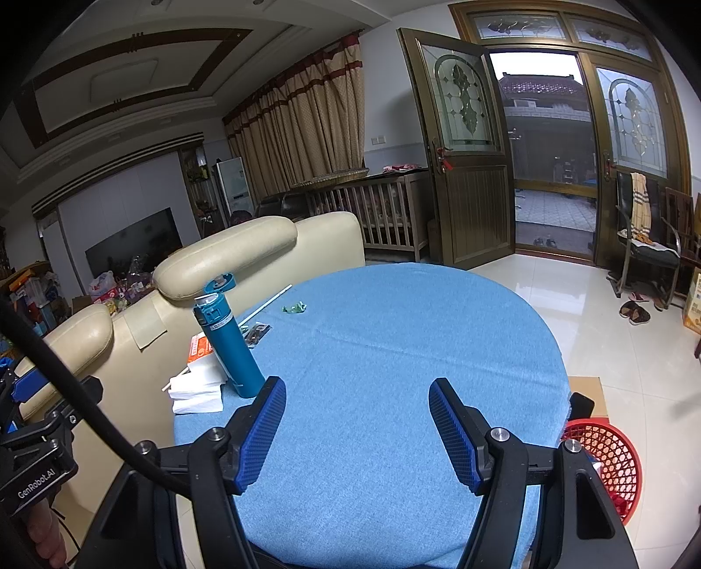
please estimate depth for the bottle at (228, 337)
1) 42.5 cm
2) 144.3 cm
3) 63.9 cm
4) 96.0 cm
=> 1
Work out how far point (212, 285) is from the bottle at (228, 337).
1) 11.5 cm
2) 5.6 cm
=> 1
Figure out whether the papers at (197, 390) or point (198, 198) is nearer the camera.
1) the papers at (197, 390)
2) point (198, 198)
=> 1
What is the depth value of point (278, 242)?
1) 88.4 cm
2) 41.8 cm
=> 1
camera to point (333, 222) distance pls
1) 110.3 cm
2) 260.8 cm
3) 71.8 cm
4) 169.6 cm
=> 1
